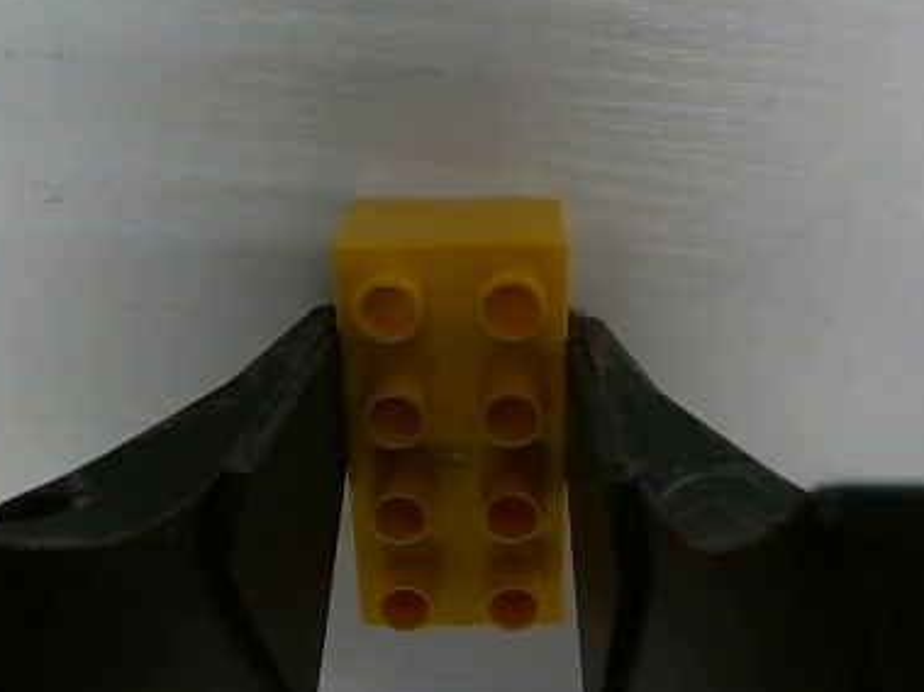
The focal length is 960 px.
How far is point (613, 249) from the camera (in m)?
0.148
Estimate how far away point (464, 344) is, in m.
0.133
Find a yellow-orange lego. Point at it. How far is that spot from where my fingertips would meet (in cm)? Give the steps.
Where the fingertips would meet: at (459, 336), depth ≈ 14.9 cm
Yellow-orange lego: at (449, 281), depth ≈ 13.0 cm
Forward = object depth − fingertip depth = 13.0 − 14.9 = -1.9 cm
Right of the fingertips ≈ -0.1 cm
Down from the fingertips ≈ -1.0 cm
Distance = √(forward² + right² + down²) = √((-1.9)² + (-0.1)² + (-1.0)²) = 2.1 cm
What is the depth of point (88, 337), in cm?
15.2
